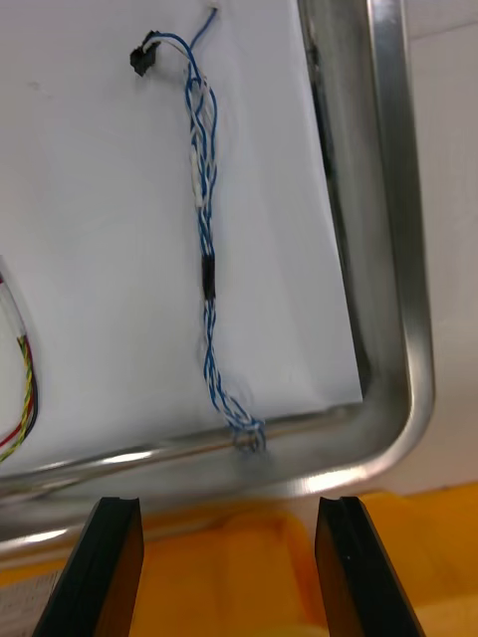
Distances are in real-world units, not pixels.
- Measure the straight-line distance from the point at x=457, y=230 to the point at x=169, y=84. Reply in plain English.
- The point at x=457, y=230 and the point at x=169, y=84 are 13.2 cm apart.
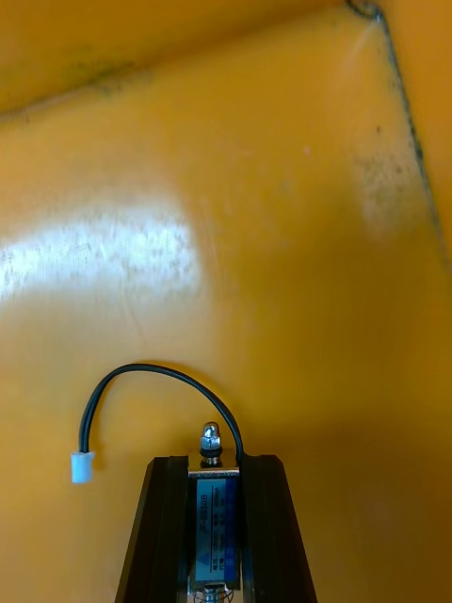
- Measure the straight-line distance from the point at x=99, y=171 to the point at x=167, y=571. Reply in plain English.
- The point at x=99, y=171 and the point at x=167, y=571 are 10.1 cm apart.
